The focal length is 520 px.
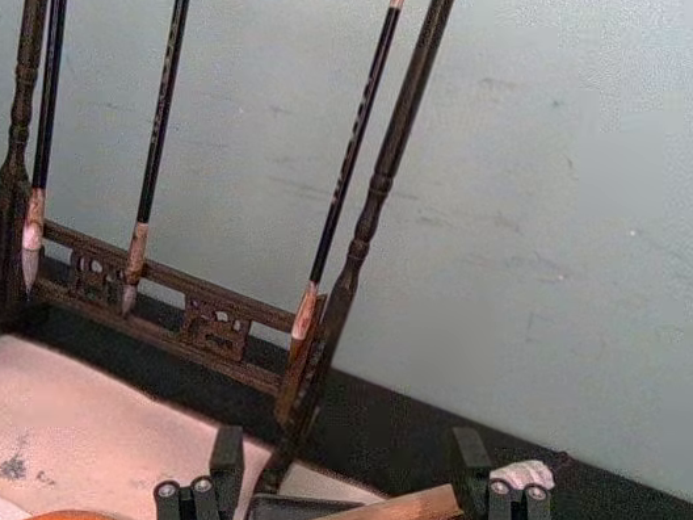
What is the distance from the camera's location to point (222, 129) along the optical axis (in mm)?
484

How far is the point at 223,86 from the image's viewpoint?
0.473 meters

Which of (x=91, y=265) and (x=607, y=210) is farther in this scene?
(x=607, y=210)

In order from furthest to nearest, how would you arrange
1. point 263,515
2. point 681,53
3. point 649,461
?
point 649,461 → point 681,53 → point 263,515

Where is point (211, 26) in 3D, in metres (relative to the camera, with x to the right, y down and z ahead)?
(-0.121, -0.208, 0.464)

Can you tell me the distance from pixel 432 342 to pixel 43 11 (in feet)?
1.296

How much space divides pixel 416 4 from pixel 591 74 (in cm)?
14.6

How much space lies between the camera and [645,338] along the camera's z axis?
1.452 ft

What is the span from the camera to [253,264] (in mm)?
508

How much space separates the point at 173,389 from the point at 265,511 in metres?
0.172

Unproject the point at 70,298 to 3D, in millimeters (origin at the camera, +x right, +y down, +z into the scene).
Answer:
(-199, 28, 362)

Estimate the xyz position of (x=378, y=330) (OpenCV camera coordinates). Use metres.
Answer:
(0.030, 0.067, 0.493)

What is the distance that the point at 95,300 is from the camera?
1.174 feet

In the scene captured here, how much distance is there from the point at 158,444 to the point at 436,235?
0.281 metres

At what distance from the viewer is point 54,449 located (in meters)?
0.303

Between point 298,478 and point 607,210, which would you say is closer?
point 298,478

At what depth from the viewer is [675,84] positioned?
397 mm

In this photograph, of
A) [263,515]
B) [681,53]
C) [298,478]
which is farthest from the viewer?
[681,53]

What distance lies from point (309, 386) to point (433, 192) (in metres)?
0.216

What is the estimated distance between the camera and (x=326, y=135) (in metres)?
0.464

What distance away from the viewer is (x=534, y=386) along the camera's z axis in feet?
1.550

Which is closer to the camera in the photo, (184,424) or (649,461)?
(184,424)

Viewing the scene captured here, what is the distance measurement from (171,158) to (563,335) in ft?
1.313
